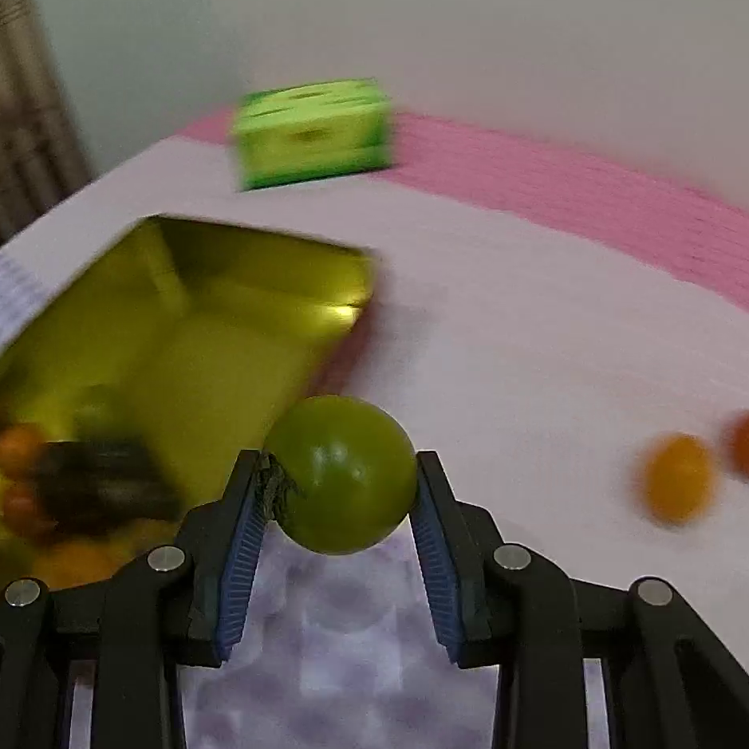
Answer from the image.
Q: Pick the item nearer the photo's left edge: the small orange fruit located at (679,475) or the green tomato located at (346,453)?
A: the green tomato
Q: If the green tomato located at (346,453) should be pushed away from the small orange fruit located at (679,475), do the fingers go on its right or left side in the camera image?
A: right
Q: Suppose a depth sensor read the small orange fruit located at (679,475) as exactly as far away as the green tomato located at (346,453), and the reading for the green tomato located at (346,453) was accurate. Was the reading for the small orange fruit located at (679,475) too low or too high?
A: too low
